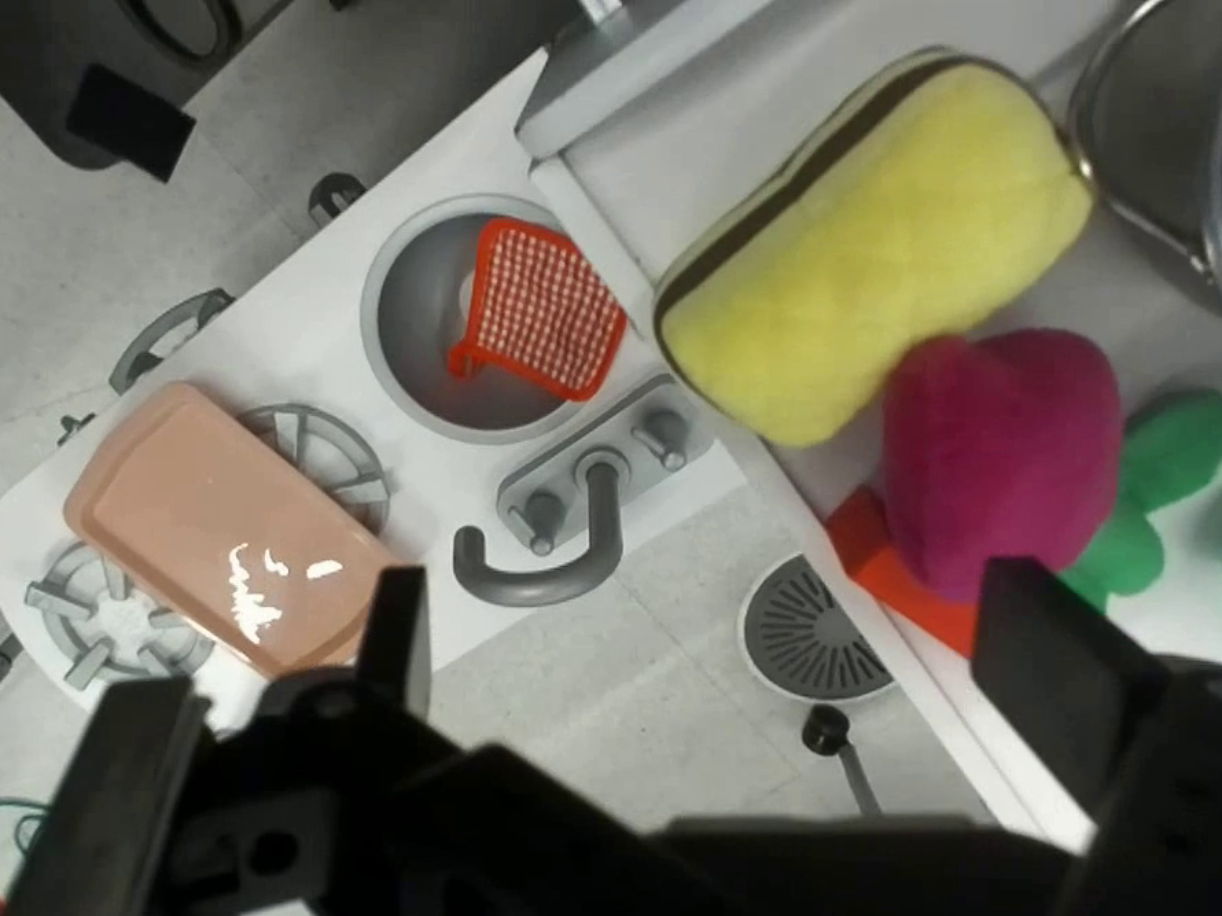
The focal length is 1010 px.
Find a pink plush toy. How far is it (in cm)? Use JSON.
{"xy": [1001, 453], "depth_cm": 20.0}
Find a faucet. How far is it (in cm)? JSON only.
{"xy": [541, 584], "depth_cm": 55.4}
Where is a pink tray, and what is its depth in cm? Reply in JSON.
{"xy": [225, 510], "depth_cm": 69.4}
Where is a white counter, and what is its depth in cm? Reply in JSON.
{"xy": [747, 153], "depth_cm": 23.3}
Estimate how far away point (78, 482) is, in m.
0.685
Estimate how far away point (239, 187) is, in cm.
107.7
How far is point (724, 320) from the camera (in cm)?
20.7
